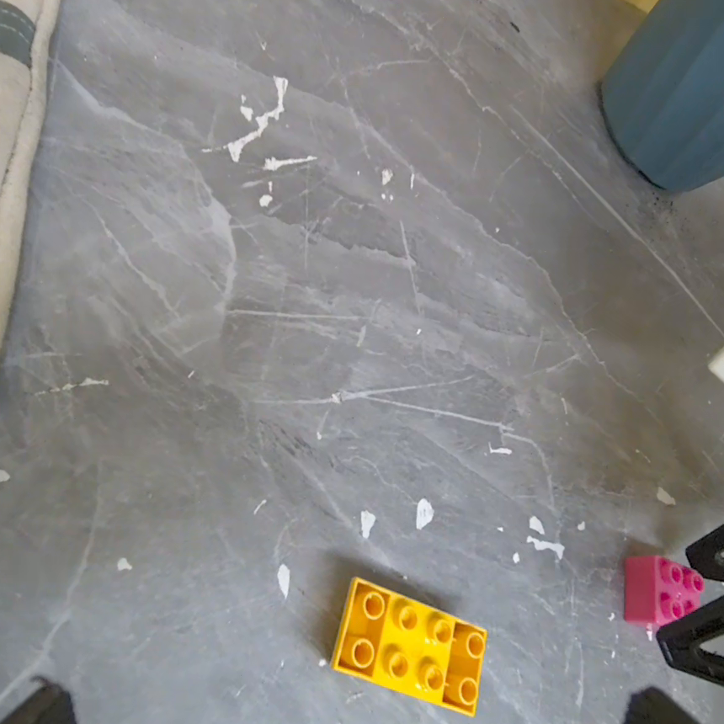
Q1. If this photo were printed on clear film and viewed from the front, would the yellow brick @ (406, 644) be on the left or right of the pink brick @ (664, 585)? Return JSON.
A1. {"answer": "left"}

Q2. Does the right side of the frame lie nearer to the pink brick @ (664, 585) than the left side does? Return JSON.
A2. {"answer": "yes"}

